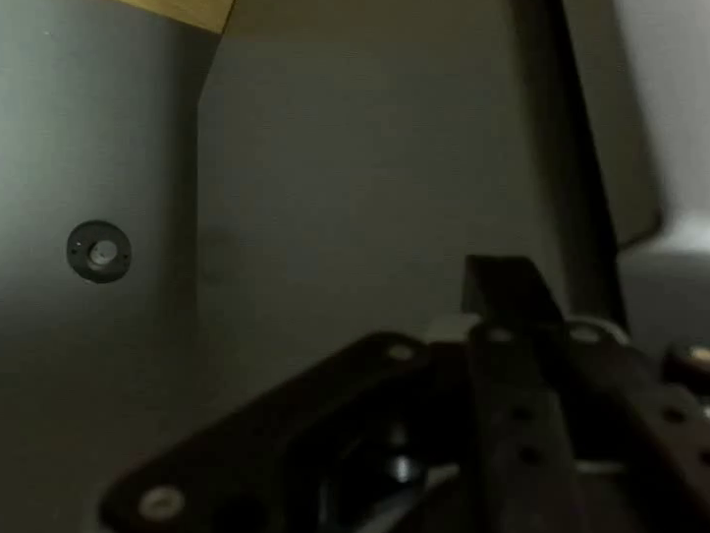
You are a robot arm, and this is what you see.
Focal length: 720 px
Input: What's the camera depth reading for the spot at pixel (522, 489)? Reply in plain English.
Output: The depth is 8.2 centimeters.
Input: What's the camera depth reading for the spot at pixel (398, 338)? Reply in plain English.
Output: The depth is 12.3 centimeters.
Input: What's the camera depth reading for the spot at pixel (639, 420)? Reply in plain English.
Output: The depth is 9.7 centimeters.
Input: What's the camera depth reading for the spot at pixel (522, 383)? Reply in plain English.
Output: The depth is 10.7 centimeters.
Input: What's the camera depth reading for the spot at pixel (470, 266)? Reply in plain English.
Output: The depth is 16.3 centimeters.
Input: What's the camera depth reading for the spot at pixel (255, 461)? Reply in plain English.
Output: The depth is 9.4 centimeters.
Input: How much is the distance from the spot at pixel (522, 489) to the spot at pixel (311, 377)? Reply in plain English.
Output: Estimated: 4.1 centimeters.
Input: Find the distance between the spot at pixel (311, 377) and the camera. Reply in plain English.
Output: Roughly 11.3 centimeters.
